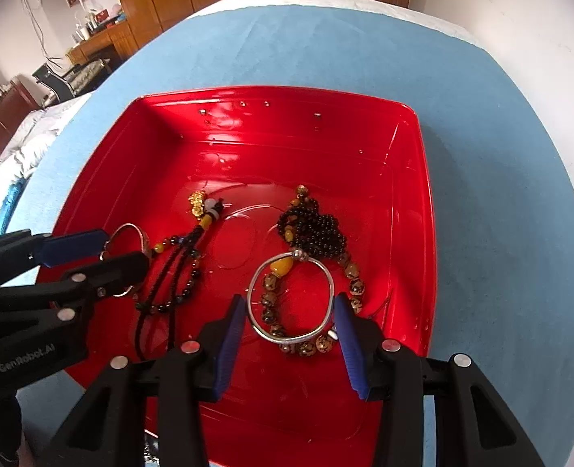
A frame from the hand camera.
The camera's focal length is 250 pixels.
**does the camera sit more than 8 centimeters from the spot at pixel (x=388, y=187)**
yes

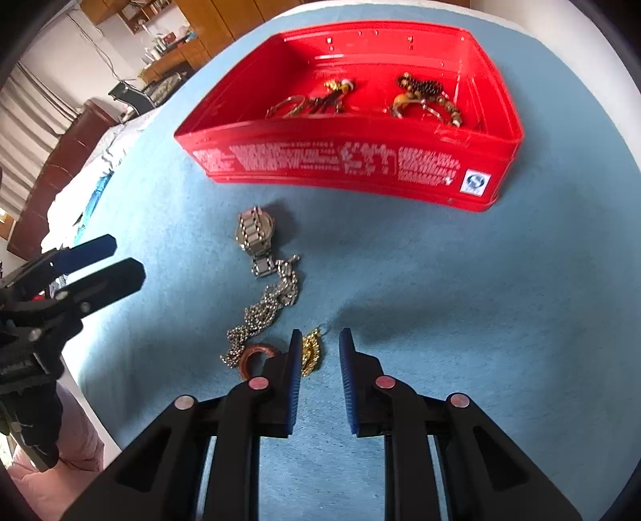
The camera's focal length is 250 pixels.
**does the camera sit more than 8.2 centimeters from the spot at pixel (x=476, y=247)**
yes

